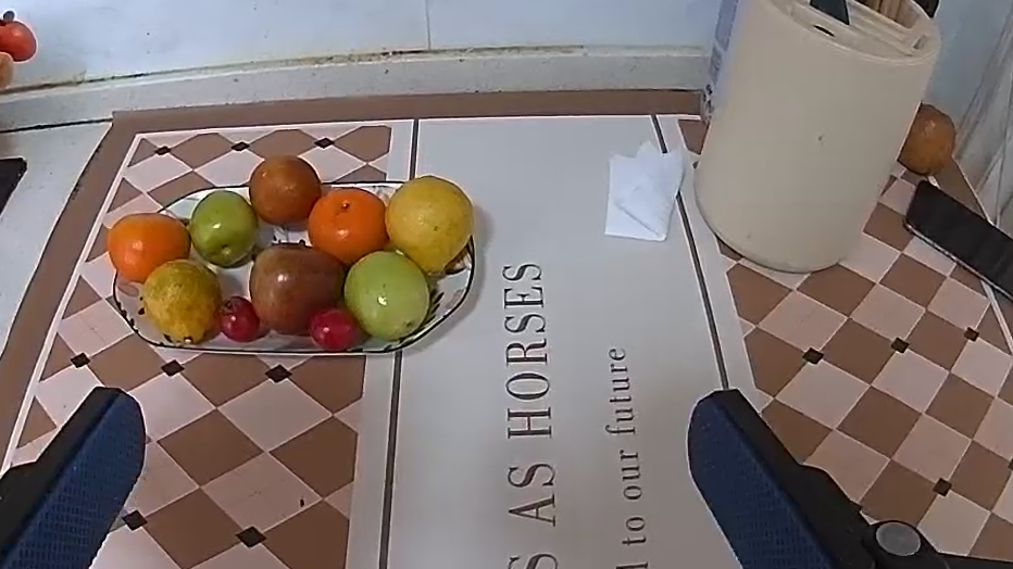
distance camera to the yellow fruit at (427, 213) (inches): 18
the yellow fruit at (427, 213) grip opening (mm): 60
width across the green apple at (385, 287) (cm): 6
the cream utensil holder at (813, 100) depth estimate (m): 0.37
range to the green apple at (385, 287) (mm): 428
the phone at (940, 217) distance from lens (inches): 19
